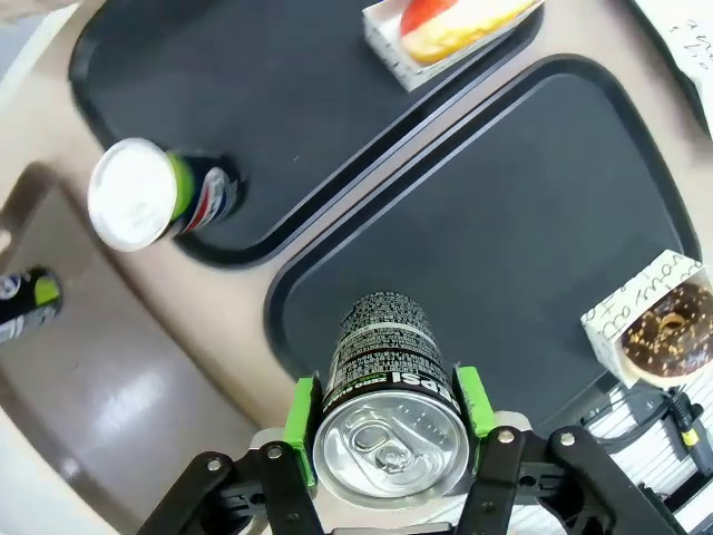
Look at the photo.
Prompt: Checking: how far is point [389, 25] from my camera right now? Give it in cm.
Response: 20.7 cm.

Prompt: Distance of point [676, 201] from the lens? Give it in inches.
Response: 10.5 in.

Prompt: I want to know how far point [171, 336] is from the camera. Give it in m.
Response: 0.310 m.

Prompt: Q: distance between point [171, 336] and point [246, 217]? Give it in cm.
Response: 12.1 cm.

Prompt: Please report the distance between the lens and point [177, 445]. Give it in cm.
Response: 33.7 cm.

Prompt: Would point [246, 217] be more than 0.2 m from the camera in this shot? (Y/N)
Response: Y.

